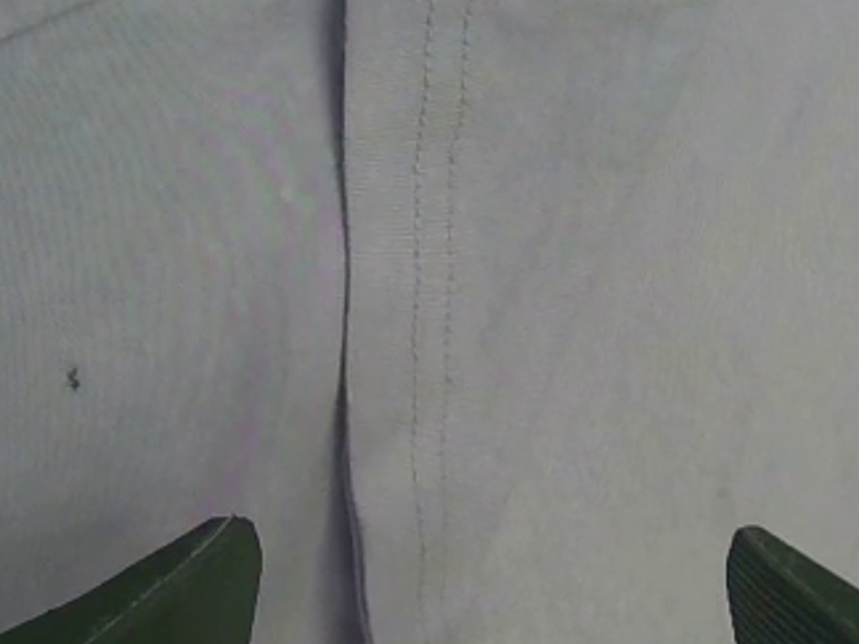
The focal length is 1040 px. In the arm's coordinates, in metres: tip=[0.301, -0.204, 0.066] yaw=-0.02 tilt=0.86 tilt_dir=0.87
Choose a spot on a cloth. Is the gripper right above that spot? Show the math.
Cloth: at (505, 184)
Where the gripper would land: (323, 460)
Offset right in the image ≈ 0.033 m
Offset up in the image ≈ 0.049 m
Image right, in the arm's axes = (cos(yaw), sin(yaw)) = (cos(-0.02), sin(-0.02)) = (1.000, -0.020)
Image up, in the arm's axes = (-sin(yaw), cos(yaw)) = (0.020, 1.000)
Move = offset right × image right + offset up × image up = 0.033 × (1.000, -0.020) + 0.049 × (0.020, 1.000) = (0.034, 0.048) m
Goal = tip + move = (0.301, -0.204) + (0.034, 0.048) = (0.335, -0.156) m
Length of the move = √(0.034² + 0.048²) = 0.059 m
Lined up (within 0.02 m)? 0.059 ≥ 0.02, so no
